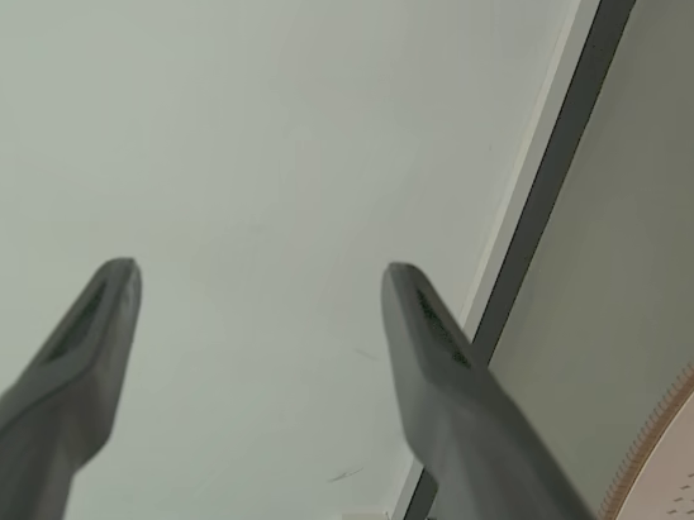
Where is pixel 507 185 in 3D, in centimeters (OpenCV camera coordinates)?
(19.4, -9.3, 79.3)

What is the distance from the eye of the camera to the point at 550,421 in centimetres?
82.7

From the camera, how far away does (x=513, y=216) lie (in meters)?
0.806

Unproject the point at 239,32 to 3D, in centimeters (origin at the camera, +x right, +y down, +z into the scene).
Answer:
(-10.9, -23.1, 61.4)

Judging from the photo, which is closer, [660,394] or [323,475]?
[660,394]

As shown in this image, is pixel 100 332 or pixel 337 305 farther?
pixel 337 305

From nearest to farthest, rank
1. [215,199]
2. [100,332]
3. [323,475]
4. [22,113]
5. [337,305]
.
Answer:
[100,332]
[22,113]
[215,199]
[337,305]
[323,475]

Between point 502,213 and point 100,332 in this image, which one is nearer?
point 100,332

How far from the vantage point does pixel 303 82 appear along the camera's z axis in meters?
0.659

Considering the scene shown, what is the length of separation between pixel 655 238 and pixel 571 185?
149 mm

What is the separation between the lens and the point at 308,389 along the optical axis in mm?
918

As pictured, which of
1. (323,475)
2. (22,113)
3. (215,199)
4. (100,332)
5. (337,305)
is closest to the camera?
(100,332)

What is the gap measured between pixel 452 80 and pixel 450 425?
66.1 centimetres

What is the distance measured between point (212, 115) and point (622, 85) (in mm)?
453

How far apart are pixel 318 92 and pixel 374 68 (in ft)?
0.212

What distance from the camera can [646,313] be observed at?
0.679m

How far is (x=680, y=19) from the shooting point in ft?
2.099

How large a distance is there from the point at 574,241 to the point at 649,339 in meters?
0.160

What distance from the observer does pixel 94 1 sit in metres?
0.564

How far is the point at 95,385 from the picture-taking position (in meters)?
0.085

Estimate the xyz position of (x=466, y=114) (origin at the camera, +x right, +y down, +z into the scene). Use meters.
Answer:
(0.134, -0.167, 0.726)

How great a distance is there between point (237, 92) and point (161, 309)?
11.92 inches

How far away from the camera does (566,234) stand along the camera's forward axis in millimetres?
806
